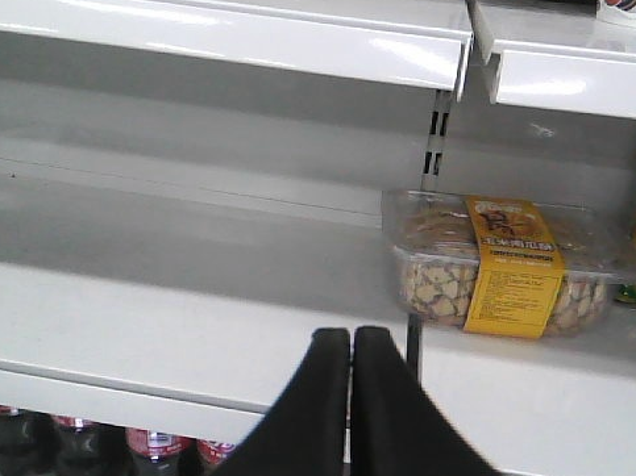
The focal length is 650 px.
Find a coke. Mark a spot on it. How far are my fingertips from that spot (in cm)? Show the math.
Where the fingertips would meet: at (357, 378), depth ≈ 12.0 cm
Coke: at (165, 462), depth ≈ 71.3 cm
Ahead = object depth − fingertip depth = 71.3 − 12.0 = 59.3 cm
Right of the fingertips ≈ -21.0 cm
Down from the fingertips ≈ 23.9 cm
Distance = √(ahead² + right² + down²) = √(59.3² + (-21.0)² + 23.9²) = 67.3 cm
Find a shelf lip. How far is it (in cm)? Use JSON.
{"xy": [206, 12], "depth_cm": 37.4}
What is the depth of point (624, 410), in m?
0.54
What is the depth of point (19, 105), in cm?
81.5
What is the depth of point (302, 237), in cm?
77.6
